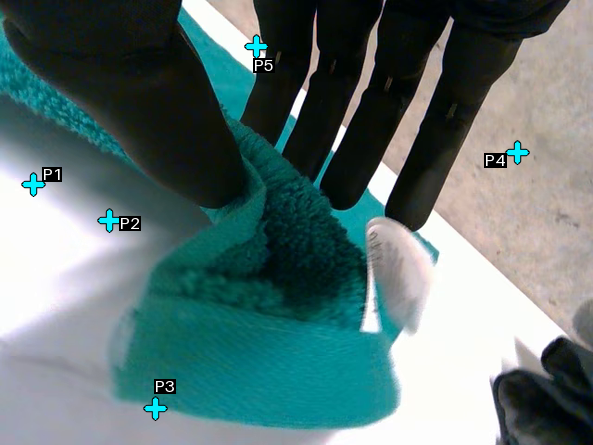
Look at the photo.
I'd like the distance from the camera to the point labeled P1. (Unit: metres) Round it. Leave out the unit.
0.16

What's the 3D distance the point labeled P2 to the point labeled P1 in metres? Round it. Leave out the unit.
0.03

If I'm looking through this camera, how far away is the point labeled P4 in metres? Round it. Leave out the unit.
0.48

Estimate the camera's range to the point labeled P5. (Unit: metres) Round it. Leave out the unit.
0.62

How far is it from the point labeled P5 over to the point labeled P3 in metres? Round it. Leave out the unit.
0.61

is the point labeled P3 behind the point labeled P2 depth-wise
no

